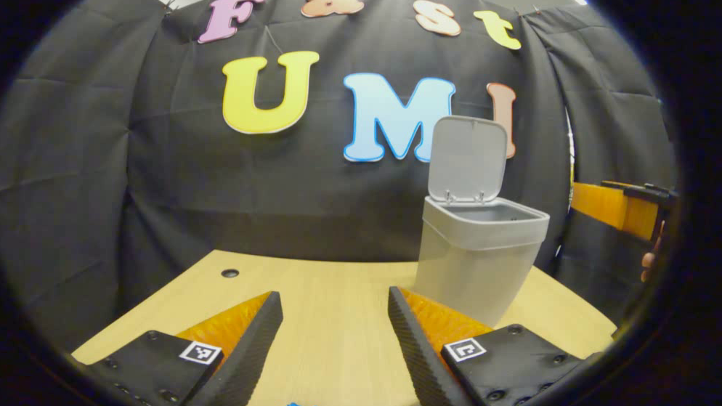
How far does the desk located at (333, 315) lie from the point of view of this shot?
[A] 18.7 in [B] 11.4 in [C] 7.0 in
A
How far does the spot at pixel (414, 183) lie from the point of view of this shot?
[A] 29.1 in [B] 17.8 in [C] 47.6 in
A
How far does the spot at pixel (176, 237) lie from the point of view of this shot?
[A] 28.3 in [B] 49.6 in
A
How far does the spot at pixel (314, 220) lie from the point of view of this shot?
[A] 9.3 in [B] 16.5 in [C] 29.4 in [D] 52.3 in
C
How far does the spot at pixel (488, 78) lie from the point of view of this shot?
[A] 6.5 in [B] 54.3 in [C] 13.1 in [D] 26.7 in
D
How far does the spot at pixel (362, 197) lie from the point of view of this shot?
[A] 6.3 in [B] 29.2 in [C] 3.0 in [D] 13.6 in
B
